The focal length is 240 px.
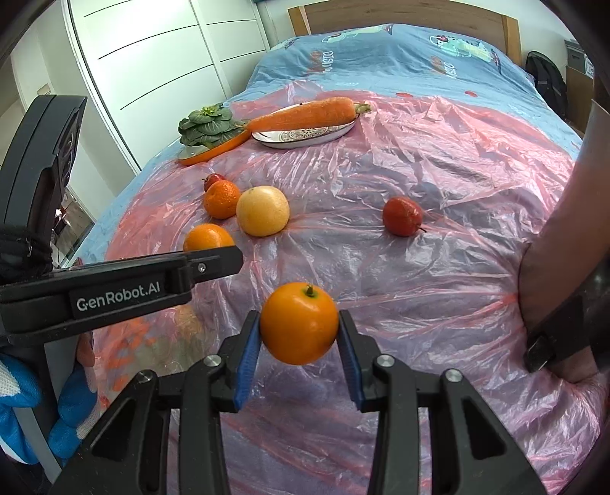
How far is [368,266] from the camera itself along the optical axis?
0.551 ft

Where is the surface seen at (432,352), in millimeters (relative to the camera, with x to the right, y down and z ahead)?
(82, 59, 117)

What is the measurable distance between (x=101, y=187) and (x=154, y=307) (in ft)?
5.208

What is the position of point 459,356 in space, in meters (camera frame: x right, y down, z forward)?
(0.098, 0.062, 0.108)

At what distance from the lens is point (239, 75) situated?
112.9cm

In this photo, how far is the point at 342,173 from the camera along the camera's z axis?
0.776 ft

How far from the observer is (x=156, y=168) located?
0.404m

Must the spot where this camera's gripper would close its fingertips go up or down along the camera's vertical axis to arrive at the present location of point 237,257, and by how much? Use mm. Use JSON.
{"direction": "up", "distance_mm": 35}

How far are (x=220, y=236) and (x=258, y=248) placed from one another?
0.063 metres

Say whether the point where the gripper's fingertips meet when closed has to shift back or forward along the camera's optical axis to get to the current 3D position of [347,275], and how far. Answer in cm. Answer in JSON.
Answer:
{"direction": "forward", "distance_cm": 3.9}

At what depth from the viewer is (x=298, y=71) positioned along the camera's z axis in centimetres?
81.5

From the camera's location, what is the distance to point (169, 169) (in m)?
0.397

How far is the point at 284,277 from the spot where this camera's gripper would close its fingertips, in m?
0.059

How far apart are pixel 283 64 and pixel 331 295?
115.6 centimetres

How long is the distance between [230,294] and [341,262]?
0.305 feet

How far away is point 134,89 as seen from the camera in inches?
25.00

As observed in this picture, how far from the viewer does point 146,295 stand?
0.231 feet

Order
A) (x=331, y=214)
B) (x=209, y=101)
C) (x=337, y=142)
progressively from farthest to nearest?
(x=209, y=101)
(x=337, y=142)
(x=331, y=214)

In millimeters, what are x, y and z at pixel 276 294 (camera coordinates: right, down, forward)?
(-10, 18, 108)

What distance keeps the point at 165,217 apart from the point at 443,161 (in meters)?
0.340

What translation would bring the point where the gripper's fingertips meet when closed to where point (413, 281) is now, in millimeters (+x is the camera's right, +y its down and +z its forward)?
(79, -18, 20)

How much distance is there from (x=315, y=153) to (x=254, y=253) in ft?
0.542

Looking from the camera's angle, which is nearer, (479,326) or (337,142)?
(479,326)

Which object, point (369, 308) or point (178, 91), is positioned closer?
point (369, 308)

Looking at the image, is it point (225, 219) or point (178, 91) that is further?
point (178, 91)

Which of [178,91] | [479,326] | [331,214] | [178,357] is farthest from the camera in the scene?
[178,91]

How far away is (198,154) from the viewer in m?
0.377
